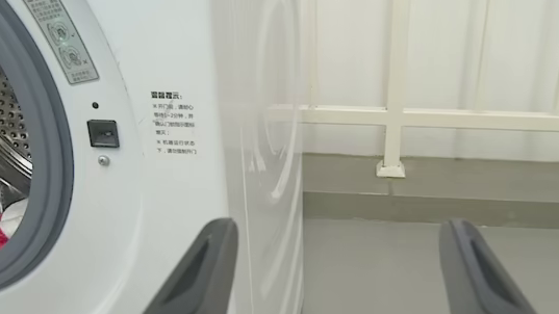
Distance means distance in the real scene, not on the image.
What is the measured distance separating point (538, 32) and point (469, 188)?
1.254 feet

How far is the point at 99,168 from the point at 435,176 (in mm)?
941

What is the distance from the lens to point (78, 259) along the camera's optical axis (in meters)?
0.440

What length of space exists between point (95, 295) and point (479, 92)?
94.0cm

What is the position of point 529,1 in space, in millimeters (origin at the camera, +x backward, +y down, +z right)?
(-1067, -341, 545)

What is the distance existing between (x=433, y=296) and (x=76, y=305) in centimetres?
63.6

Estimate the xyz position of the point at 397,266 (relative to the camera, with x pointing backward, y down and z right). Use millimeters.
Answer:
(-977, 214, 227)

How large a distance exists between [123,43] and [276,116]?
21.7cm

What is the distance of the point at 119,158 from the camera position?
395mm

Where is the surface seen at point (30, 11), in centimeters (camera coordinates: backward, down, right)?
(-36.3, -10.1, -17.3)

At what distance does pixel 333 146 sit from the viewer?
1288 mm

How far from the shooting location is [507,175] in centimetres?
119.3

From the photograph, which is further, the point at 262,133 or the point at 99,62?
the point at 262,133

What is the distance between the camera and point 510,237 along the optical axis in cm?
105.4

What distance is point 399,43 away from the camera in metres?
1.053

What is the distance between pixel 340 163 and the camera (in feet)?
4.106

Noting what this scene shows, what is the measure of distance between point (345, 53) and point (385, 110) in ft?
0.519

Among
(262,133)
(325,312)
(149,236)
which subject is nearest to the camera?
(149,236)

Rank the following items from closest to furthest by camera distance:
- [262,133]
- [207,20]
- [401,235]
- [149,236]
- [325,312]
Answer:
[207,20] < [149,236] < [262,133] < [325,312] < [401,235]

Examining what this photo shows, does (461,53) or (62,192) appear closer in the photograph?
(62,192)

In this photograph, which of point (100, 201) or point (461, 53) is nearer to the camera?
point (100, 201)

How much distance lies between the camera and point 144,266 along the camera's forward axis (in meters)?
0.407

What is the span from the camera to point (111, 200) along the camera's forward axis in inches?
16.19
